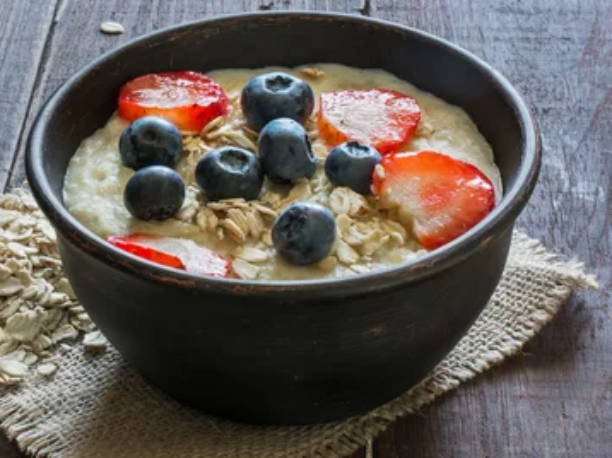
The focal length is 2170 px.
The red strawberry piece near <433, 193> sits 57.0 cm from the camera.
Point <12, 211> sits 67.4 cm from the camera.
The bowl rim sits 52.7 cm from the camera.
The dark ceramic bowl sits 53.5 cm from the camera.
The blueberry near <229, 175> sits 57.9 cm from the camera.
